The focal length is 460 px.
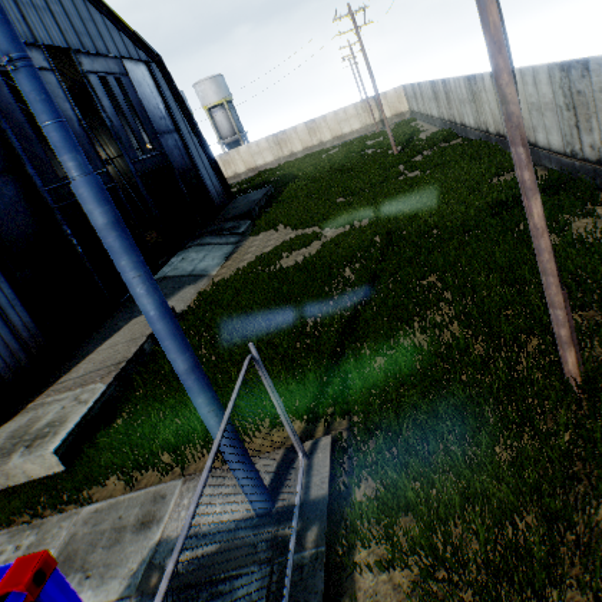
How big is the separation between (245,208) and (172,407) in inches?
818

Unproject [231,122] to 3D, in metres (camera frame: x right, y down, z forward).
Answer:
(-8.89, -23.39, 58.72)

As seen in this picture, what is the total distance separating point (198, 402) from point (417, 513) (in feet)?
10.0

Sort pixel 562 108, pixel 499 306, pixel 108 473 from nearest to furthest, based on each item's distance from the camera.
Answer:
pixel 499 306 → pixel 108 473 → pixel 562 108

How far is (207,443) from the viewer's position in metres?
9.16

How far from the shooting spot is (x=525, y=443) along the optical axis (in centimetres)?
596

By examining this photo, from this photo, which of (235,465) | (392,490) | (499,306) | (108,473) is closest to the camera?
(392,490)

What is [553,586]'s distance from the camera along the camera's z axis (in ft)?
15.5

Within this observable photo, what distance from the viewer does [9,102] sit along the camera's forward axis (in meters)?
16.5

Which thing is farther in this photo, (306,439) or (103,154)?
(103,154)

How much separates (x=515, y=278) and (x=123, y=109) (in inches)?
872

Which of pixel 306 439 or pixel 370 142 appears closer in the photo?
pixel 306 439

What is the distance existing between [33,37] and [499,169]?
1977 centimetres

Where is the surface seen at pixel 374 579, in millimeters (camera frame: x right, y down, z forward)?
(891, 3206, 5633)

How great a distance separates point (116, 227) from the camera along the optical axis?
5343mm

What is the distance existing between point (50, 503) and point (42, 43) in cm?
1819

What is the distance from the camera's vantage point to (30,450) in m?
10.7

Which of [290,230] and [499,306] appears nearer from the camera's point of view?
[499,306]

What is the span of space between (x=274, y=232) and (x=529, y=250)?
15052 mm

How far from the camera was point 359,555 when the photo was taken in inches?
236

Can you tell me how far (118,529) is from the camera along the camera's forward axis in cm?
806

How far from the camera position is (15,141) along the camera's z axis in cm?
1624

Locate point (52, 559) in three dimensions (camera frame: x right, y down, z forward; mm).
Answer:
(-1560, 1623, 3279)
